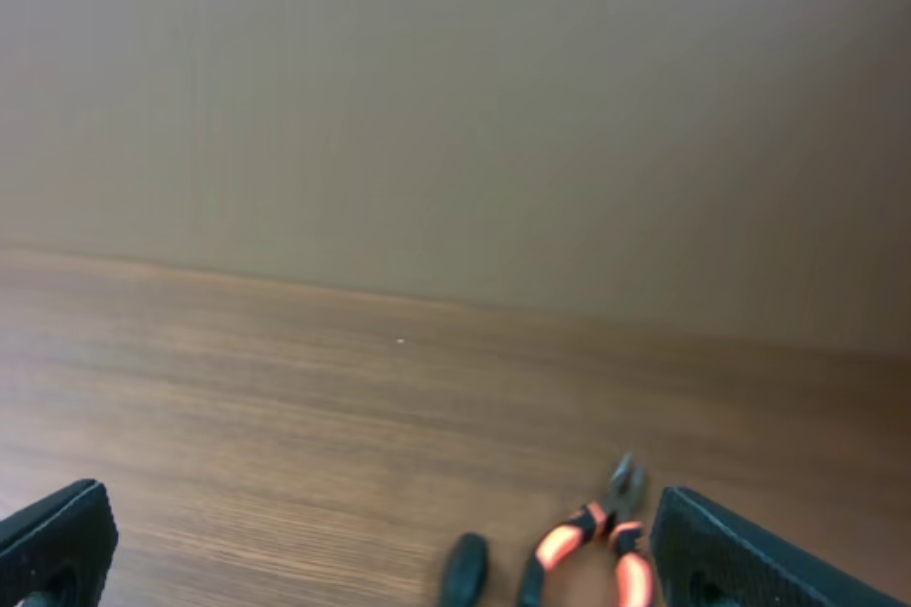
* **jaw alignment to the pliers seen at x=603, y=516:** Right: 0.132 m and down: 0.184 m
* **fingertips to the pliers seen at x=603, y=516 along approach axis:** 0.181 m
